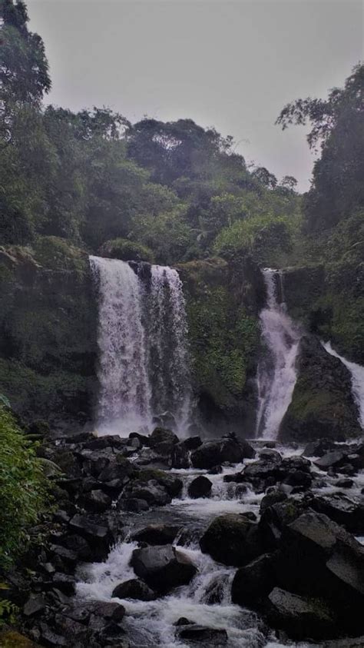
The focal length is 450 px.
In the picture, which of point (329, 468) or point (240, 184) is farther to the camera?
point (240, 184)

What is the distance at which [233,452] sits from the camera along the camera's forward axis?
14.7 metres

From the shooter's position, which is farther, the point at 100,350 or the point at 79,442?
the point at 100,350

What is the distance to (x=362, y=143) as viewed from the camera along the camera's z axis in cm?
3081

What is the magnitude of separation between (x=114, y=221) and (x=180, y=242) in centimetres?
525

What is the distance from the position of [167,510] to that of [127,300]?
15038mm

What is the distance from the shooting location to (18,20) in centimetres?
2858

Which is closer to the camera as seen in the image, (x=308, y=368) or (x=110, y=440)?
(x=110, y=440)

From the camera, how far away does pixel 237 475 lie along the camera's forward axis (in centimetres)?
1221

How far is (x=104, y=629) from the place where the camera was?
590 centimetres

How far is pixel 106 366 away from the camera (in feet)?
73.3

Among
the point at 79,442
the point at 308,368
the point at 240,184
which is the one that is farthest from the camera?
the point at 240,184

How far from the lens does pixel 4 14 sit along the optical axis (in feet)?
93.0

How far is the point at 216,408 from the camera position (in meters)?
22.6

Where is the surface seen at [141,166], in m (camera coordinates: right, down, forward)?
(-4.14, -16.18, 46.31)

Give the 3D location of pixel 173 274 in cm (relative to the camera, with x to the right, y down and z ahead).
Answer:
(-46, -287, 2588)

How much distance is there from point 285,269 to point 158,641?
24.3 meters

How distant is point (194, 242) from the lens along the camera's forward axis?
115ft

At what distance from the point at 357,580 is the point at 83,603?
12.6 feet

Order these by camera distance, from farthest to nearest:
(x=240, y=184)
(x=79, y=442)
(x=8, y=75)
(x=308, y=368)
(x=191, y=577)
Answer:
(x=240, y=184) → (x=8, y=75) → (x=308, y=368) → (x=79, y=442) → (x=191, y=577)

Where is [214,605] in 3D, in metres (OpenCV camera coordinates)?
(0.49, 4.20, 6.73)

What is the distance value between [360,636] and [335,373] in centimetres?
1640

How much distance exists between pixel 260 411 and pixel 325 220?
1732cm
